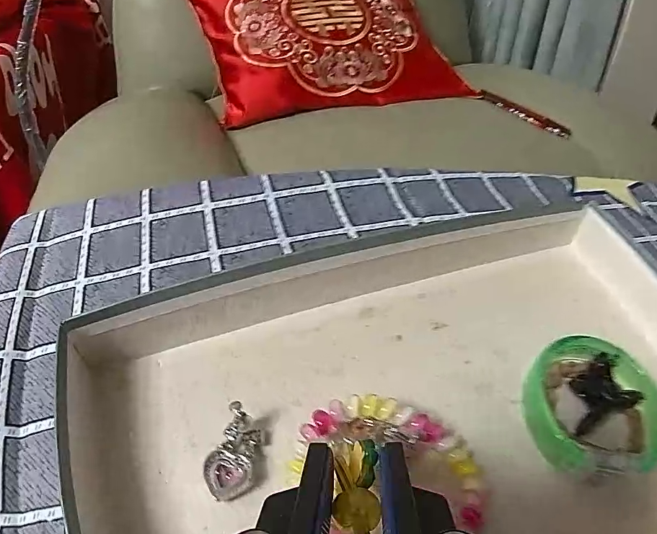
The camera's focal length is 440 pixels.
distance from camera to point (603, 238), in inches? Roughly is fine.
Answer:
9 inches
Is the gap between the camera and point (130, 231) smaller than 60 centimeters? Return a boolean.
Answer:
True
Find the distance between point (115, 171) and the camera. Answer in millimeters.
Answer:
400 millimeters
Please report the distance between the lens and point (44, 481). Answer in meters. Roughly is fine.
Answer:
0.14 meters
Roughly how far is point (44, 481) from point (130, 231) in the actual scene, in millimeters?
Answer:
154 millimeters
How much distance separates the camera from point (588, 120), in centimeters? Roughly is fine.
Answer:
64 centimeters
